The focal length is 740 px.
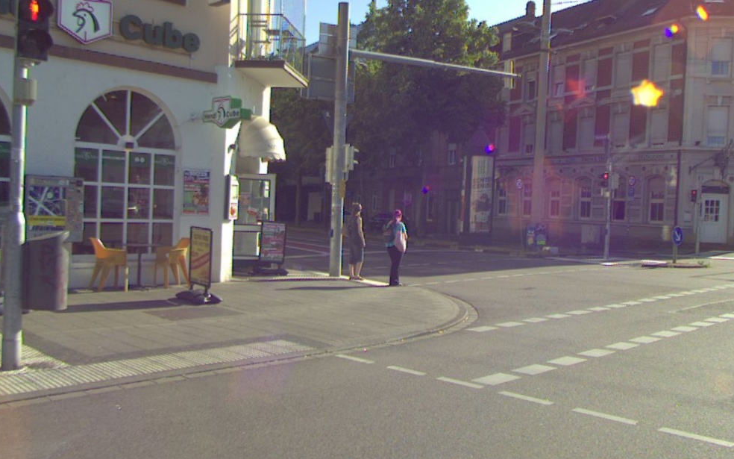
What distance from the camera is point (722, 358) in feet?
26.5

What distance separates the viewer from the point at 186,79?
13.8 metres

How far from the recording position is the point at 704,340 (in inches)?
362

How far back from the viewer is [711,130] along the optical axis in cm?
3704

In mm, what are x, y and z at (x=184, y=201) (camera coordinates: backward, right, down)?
(-13856, -3435, -498)

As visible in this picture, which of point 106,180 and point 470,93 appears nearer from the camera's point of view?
point 106,180

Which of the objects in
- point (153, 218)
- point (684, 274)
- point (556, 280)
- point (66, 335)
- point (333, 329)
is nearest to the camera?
point (66, 335)

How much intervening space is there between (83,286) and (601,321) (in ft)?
26.7

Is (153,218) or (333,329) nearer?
(333,329)

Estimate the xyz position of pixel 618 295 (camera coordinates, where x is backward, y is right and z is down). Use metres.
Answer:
(-14.05, 4.72, 1.20)

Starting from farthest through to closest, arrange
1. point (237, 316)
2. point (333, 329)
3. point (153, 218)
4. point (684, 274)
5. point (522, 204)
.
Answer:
point (522, 204) → point (684, 274) → point (153, 218) → point (237, 316) → point (333, 329)

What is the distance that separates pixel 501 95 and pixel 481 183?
9016mm

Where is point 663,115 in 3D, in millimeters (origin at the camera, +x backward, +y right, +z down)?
(-38721, 15353, -5708)

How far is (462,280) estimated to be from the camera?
16.4m

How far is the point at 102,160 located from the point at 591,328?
845 centimetres

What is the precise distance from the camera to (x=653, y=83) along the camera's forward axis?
1523 inches

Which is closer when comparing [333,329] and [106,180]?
[333,329]

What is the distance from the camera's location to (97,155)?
501 inches

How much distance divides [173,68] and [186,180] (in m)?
2.00

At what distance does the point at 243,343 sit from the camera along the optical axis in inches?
313

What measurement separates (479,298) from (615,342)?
453 cm

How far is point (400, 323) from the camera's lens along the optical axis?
9804mm

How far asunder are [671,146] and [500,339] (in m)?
32.7
